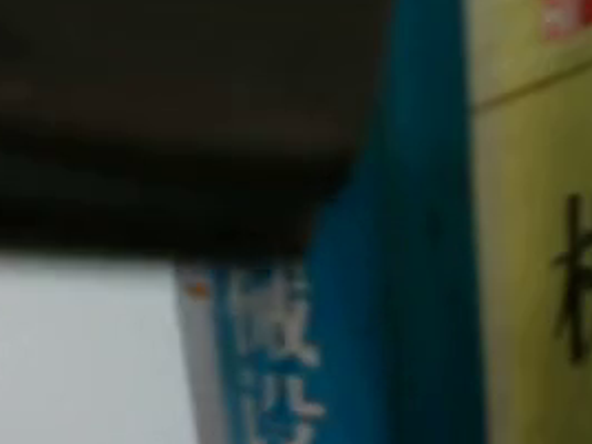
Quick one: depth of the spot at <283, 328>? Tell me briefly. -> Depth: 3.8 inches.
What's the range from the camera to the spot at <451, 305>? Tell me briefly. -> I'd say 3.6 inches.
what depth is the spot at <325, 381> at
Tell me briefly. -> It's roughly 3.8 inches from the lens.
